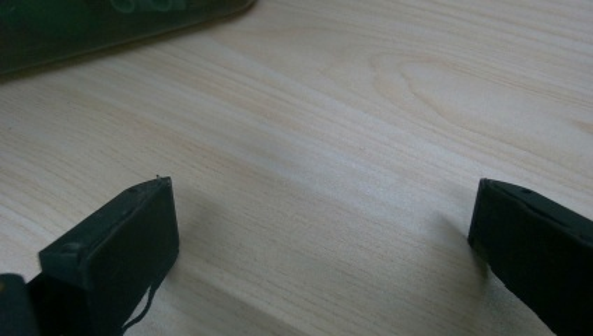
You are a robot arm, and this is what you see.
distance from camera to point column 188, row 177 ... 10.8 centimetres.
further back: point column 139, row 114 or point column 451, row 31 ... Point column 451, row 31.
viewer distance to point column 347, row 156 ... 11.1 centimetres.
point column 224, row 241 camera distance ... 9.7 centimetres.
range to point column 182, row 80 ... 12.9 centimetres.
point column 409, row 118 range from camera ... 11.9 centimetres.
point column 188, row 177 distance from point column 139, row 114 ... 3.7 centimetres.
